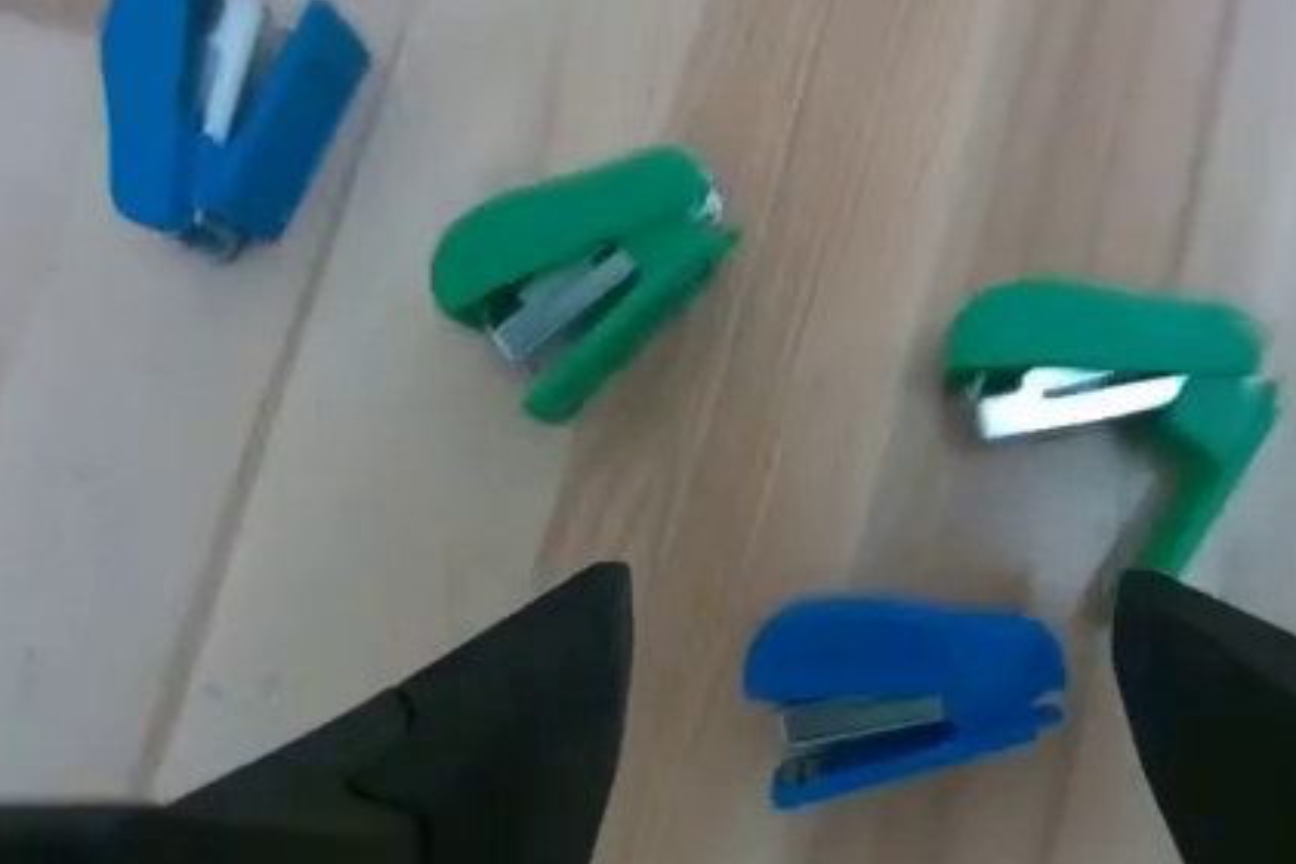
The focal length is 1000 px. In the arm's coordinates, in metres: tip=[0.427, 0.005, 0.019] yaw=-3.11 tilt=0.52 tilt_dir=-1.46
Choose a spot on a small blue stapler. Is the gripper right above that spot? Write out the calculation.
Small blue stapler: pixel (908, 695)
Spot straight below the gripper: (875, 605)
Error right in the picture ≈ 0.004 m
Error up in the picture ≈ -0.010 m
Picture right, in the arm's axes = (cos(yaw), sin(yaw)) = (cos(-3.11), sin(-3.11)) = (-1.000, -0.032)
Picture up, in the arm's axes = (-sin(yaw), cos(yaw)) = (0.032, -1.000)
Move = error right × picture right + error up × picture up = 0.004 × (-1.000, -0.032) + (-0.010) × (0.032, -1.000) = (-0.004, 0.010) m
Goal = tip + move = (0.427, 0.005) + (-0.004, 0.010) = (0.423, 0.015) m
Distance to move = √((-0.004)² + 0.010²) = 0.011 m
Lined up (within 0.02 m)? 0.011 < 0.02, so yes
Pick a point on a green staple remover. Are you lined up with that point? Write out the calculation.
Green staple remover: pixel (1121, 408)
Spot straight below the gripper: (875, 605)
Error right in the picture ≈ 0.031 m
Error up in the picture ≈ 0.025 m
Picture right, in the arm's axes = (cos(yaw), sin(yaw)) = (cos(-3.11), sin(-3.11)) = (-1.000, -0.032)
Picture up, in the arm's axes = (-sin(yaw), cos(yaw)) = (0.032, -1.000)
Move = error right × picture right + error up × picture up = 0.031 × (-1.000, -0.032) + 0.025 × (0.032, -1.000) = (-0.030, -0.026) m
Goal = tip + move = (0.427, 0.005) + (-0.030, -0.026) = (0.397, -0.021) m
Distance to move = √((-0.030)² + (-0.026)²) = 0.040 m
Lined up (within 0.02 m)? 0.040 ≥ 0.02, so no
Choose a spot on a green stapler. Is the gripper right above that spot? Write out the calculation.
Green stapler: pixel (590, 270)
Spot straight below the gripper: (875, 605)
Error right in the picture ≈ -0.037 m
Error up in the picture ≈ 0.044 m
Picture right, in the arm's axes = (cos(yaw), sin(yaw)) = (cos(-3.11), sin(-3.11)) = (-1.000, -0.032)
Picture up, in the arm's axes = (-sin(yaw), cos(yaw)) = (0.032, -1.000)
Move = error right × picture right + error up × picture up = -0.037 × (-1.000, -0.032) + 0.044 × (0.032, -1.000) = (0.038, -0.043) m
Goal = tip + move = (0.427, 0.005) + (0.038, -0.043) = (0.465, -0.038) m
Distance to move = √(0.038² + (-0.043)²) = 0.057 m
Lined up (within 0.02 m)? 0.057 ≥ 0.02, so no
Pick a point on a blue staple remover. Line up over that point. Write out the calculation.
Blue staple remover: pixel (232, 91)
Spot straight below the gripper: (875, 605)
Error right in the picture ≈ -0.088 m
Error up in the picture ≈ 0.071 m
Picture right, in the arm's axes = (cos(yaw), sin(yaw)) = (cos(-3.11), sin(-3.11)) = (-1.000, -0.032)
Picture up, in the arm's axes = (-sin(yaw), cos(yaw)) = (0.032, -1.000)
Move = error right × picture right + error up × picture up = -0.088 × (-1.000, -0.032) + 0.071 × (0.032, -1.000) = (0.090, -0.068) m
Goal = tip + move = (0.427, 0.005) + (0.090, -0.068) = (0.517, -0.063) m
Distance to move = √(0.090² + (-0.068)²) = 0.113 m
Lined up before moving (within 0.02 m)? 0.113 ≥ 0.02, so no
